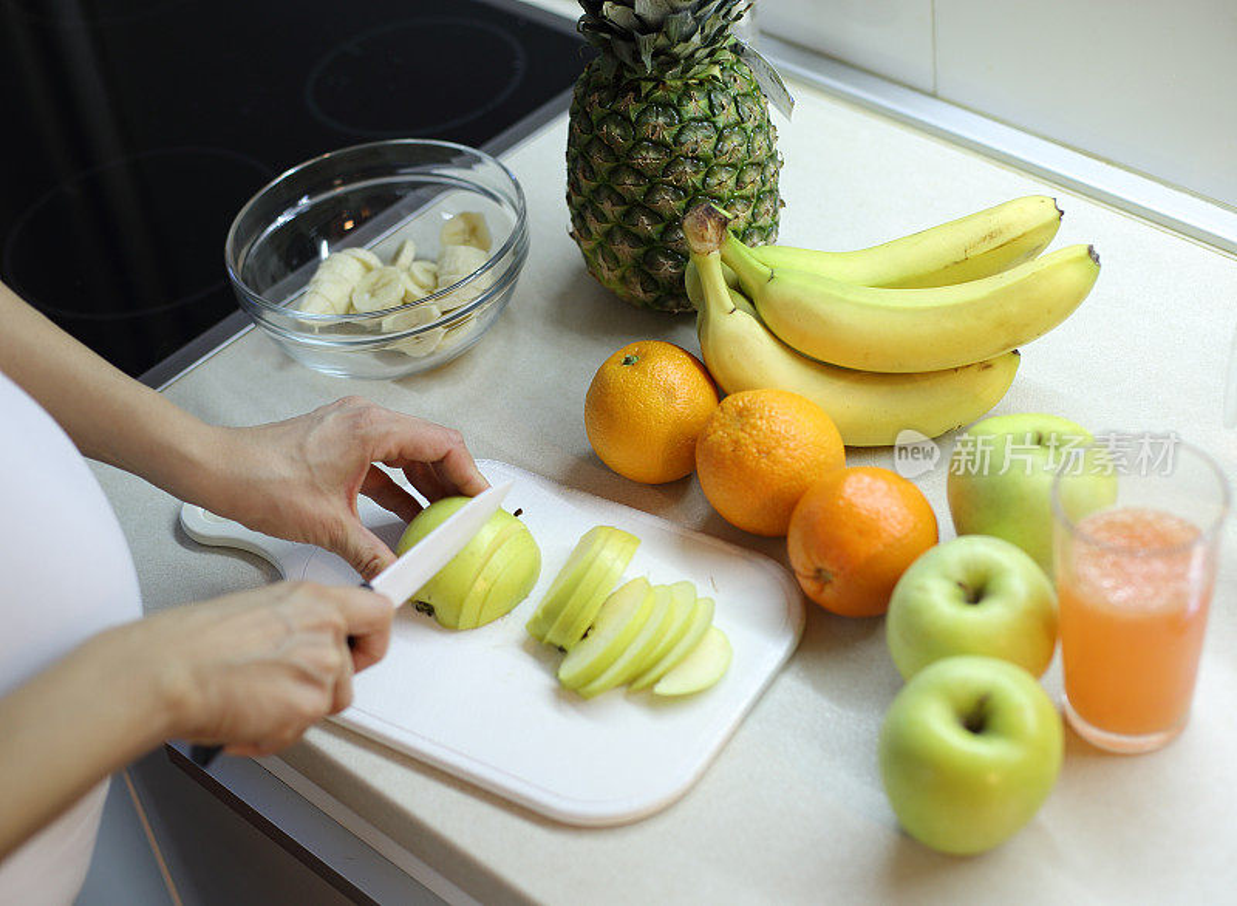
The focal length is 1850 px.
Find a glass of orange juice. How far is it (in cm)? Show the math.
Location: (1137, 592)
Edges: (1118, 750), (1158, 438)
Size in the image = sqrt((1158 - 1118)^2 + (750 - 438)^2) = 315 px
Real size: about 13.6 cm
Distance from the camera = focal length * real size / size in the image = 1850 * 13.6 / 315 = 79.9 cm
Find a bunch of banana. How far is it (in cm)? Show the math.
Location: (882, 323)
Edges: (699, 330), (1080, 302)
Size in the image = sqrt((1080 - 699)^2 + (330 - 302)^2) = 382 px
Real size: about 20.0 cm
Distance from the camera = focal length * real size / size in the image = 1850 * 20.0 / 382 = 96.9 cm
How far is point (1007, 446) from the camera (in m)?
0.886
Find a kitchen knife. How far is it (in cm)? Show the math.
Location: (415, 568)
Edges: (195, 762), (511, 484)
Size in the image = sqrt((511 - 195)^2 + (762 - 484)^2) = 421 px
Real size: about 19.9 cm
Distance from the camera = focal length * real size / size in the image = 1850 * 19.9 / 421 = 87.4 cm
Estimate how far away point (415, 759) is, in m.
0.883
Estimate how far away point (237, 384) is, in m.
1.124
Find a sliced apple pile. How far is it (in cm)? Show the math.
Location: (627, 625)
Edges: (551, 583), (721, 674)
Size in the image = sqrt((721 - 551)^2 + (674 - 583)^2) = 193 px
Real size: about 9.3 cm
Distance from the camera = focal length * real size / size in the image = 1850 * 9.3 / 193 = 89.1 cm
